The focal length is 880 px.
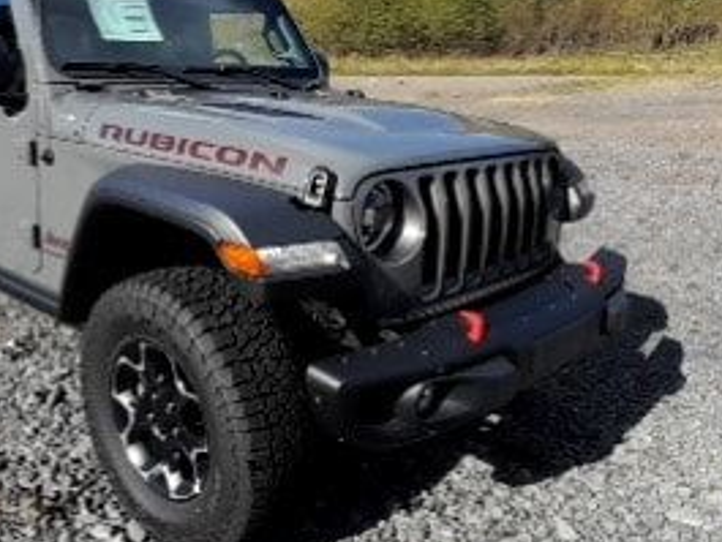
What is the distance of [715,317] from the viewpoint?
5430 mm

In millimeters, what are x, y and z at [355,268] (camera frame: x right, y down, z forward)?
(-26, -9, 2619)

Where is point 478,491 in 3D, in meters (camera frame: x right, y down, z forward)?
(0.42, 0.82, 3.34)

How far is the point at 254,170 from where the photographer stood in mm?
2786

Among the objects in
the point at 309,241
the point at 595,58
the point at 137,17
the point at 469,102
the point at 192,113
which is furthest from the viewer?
the point at 595,58

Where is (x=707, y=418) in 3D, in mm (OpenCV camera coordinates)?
(1510, 649, 4064)

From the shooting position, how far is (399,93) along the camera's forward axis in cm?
2044

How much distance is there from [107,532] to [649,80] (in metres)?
23.5

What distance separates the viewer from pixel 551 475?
3.50 metres

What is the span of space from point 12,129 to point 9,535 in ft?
5.48

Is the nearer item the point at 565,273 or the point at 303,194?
the point at 303,194

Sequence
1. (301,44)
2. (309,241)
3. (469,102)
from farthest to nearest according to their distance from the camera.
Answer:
1. (469,102)
2. (301,44)
3. (309,241)

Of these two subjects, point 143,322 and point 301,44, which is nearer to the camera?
point 143,322

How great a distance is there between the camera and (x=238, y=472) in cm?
251

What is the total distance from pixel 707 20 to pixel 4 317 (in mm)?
32798

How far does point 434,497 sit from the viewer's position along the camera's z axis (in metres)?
3.30

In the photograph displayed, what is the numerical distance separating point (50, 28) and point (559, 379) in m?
2.85

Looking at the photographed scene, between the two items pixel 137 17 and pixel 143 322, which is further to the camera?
pixel 137 17

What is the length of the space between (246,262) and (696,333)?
3.45m

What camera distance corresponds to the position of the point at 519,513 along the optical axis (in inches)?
127

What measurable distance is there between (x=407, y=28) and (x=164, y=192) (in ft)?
123

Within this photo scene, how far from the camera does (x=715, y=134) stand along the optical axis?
44.0 feet

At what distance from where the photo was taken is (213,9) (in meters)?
4.17
